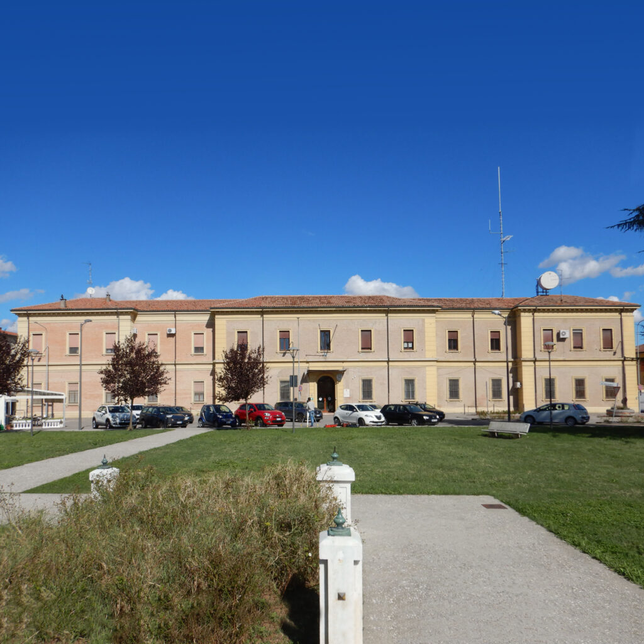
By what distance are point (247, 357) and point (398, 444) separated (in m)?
15.6

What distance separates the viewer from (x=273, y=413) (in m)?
31.3

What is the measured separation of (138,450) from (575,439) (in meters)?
15.3

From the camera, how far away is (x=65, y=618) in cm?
407

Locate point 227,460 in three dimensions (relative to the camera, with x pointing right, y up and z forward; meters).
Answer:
(-2.36, -3.48, 13.85)

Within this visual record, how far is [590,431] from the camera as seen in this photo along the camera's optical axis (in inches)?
944

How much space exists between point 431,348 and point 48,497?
1377 inches

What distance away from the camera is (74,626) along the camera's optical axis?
407 cm

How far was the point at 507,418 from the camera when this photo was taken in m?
35.7

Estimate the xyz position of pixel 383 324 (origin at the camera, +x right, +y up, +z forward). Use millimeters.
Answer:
(4769, -218, 42438)

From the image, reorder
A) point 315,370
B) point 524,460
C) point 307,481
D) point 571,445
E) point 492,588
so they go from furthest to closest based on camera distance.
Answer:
point 315,370 → point 571,445 → point 524,460 → point 307,481 → point 492,588

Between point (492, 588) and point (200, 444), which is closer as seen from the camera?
point (492, 588)

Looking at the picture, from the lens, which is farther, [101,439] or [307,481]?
[101,439]

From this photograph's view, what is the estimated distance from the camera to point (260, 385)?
31.3m

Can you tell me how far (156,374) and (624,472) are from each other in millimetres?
25622

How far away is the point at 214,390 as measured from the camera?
136ft

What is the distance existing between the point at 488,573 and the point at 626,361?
139 ft

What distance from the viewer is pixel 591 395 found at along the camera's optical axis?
42.2 m

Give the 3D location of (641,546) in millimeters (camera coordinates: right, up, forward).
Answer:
(3870, -2718, 6684)

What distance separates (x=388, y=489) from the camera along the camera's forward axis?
1059cm

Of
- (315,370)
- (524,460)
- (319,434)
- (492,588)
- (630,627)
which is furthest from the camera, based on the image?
(315,370)

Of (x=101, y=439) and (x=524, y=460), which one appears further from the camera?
(x=101, y=439)

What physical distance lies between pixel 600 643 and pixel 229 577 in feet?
9.55
